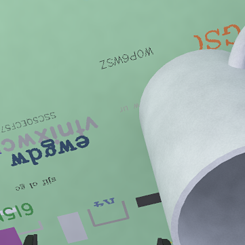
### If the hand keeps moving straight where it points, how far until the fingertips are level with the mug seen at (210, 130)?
51 millimeters ahead.

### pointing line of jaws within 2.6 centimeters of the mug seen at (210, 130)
no

